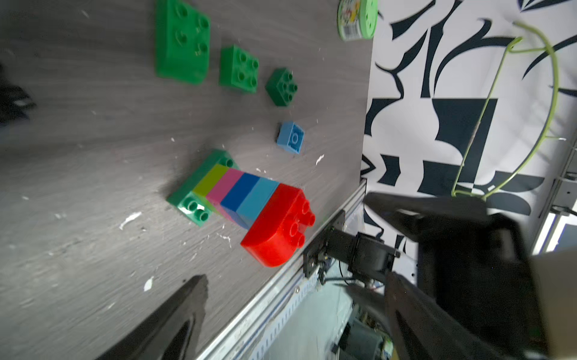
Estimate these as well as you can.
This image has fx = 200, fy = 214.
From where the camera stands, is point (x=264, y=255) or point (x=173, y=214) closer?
point (x=264, y=255)
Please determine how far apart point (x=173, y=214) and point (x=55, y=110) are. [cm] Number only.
9.9
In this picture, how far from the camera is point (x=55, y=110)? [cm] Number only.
11.5
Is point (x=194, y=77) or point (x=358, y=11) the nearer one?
point (x=194, y=77)
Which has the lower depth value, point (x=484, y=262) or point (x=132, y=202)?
point (x=484, y=262)
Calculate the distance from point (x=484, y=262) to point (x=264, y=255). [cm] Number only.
14.3
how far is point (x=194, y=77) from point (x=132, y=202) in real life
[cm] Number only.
10.4
